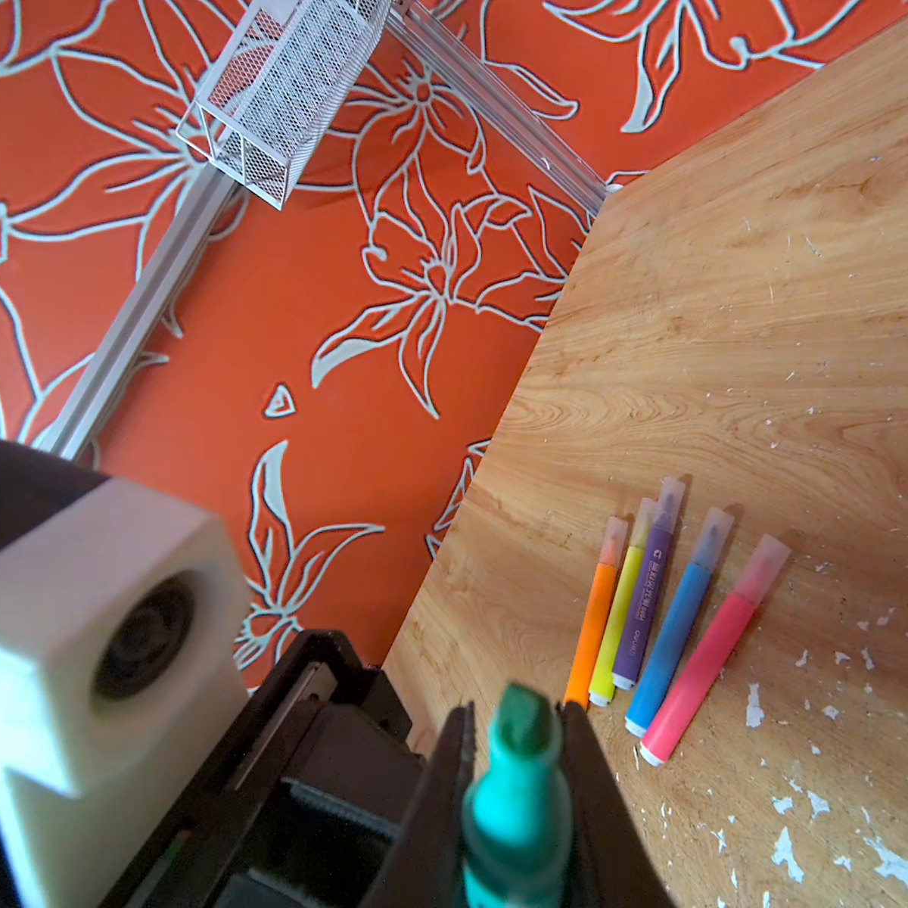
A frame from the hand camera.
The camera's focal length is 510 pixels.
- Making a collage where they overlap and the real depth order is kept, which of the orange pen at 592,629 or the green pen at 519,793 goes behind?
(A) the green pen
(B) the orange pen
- B
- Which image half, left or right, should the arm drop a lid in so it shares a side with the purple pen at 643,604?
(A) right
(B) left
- A
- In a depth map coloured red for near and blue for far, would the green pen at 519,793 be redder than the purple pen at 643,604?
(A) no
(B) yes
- B
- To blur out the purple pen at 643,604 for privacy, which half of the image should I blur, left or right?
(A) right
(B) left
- A
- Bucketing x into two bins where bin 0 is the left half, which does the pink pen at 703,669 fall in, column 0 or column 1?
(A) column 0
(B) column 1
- B
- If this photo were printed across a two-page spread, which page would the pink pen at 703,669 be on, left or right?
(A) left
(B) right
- B
